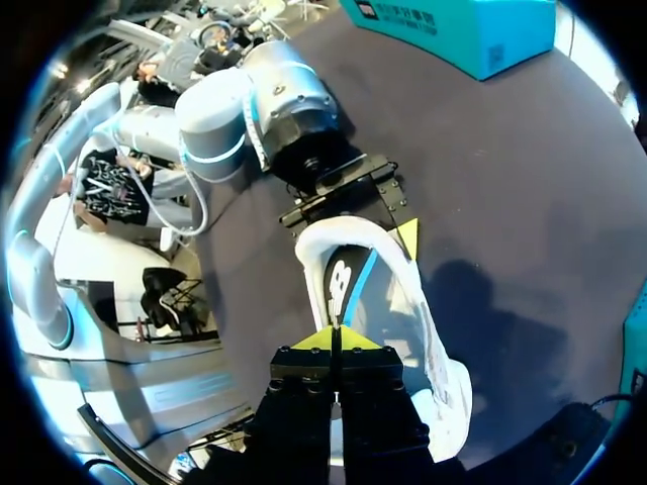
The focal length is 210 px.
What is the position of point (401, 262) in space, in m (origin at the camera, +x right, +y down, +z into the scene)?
(0.043, 0.009, 0.139)

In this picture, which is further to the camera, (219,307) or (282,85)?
(219,307)

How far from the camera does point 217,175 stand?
0.300 metres

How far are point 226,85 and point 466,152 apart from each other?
12.12 inches

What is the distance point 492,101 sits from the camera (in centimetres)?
17.2

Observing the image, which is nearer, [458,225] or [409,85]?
[458,225]

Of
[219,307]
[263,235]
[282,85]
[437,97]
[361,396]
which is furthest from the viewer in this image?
[219,307]

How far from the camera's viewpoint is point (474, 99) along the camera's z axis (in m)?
0.185

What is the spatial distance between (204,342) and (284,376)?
83.5 cm

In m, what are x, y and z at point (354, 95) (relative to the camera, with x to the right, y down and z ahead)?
(0.026, -0.242, 0.273)

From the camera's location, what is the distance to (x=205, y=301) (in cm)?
173.9

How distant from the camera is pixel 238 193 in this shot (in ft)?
1.236

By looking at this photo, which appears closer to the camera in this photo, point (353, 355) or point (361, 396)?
point (361, 396)

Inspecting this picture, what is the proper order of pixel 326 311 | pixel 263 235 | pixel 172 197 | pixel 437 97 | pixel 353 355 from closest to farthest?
1. pixel 353 355
2. pixel 326 311
3. pixel 437 97
4. pixel 263 235
5. pixel 172 197

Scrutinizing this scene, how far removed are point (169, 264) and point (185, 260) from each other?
556 millimetres

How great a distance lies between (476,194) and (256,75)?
1.015ft

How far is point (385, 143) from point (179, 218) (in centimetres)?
157.6

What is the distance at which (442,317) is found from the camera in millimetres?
196

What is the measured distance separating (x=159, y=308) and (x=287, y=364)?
197.9cm

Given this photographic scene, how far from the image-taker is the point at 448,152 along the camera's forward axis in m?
0.205

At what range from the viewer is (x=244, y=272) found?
13.50 inches

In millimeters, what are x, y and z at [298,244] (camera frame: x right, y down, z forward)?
(-26, -3, 141)

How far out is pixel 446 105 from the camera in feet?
0.673
